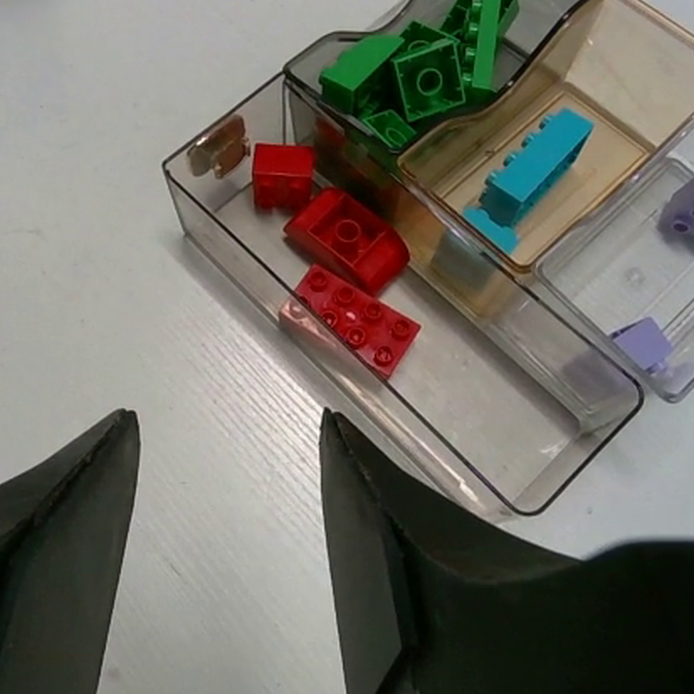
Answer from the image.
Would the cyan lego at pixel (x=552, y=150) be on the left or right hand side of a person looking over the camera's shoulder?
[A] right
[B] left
A
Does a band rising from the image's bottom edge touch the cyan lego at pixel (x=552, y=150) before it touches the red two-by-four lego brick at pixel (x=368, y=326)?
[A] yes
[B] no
B
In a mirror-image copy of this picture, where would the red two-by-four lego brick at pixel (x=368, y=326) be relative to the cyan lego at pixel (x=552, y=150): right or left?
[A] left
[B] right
B
